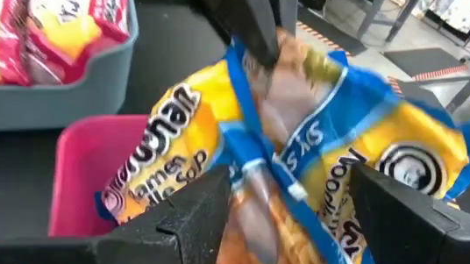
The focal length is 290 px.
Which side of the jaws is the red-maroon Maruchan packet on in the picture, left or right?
left
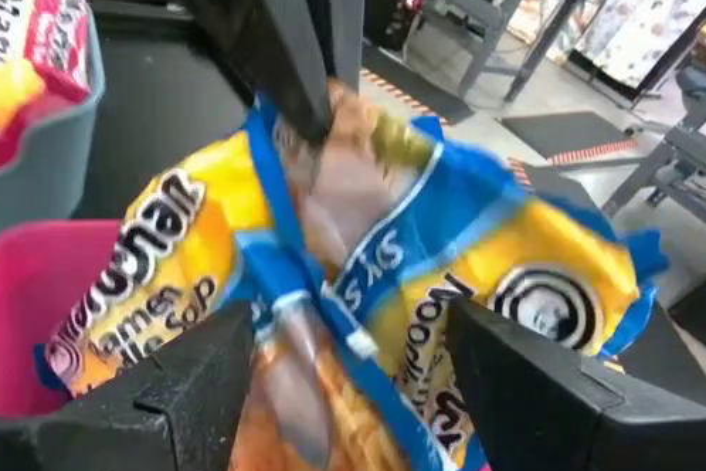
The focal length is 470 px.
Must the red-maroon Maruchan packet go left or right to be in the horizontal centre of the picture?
right
